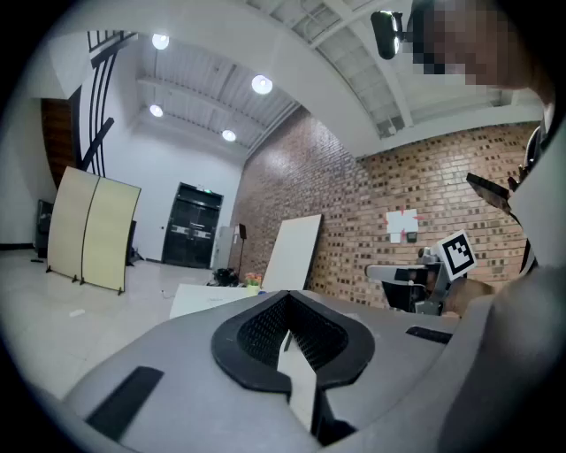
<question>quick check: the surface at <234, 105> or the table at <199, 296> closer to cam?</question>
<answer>table at <199, 296></answer>
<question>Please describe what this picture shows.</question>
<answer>A fisheye view from a gripper shows a large indoor room with brick and white walls, a dark door, leaning or standing panels, and part of a person at the right.</answer>
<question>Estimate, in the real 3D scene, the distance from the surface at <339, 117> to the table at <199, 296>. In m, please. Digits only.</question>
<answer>1.98</answer>
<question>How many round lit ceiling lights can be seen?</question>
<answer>There are four round lit ceiling lights.</answer>
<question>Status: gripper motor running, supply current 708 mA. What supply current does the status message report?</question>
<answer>708 mA</answer>
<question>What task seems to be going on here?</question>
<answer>A person seems to be holding or moving a hand-held gripper around a large room, with no clear object being handled.</answer>
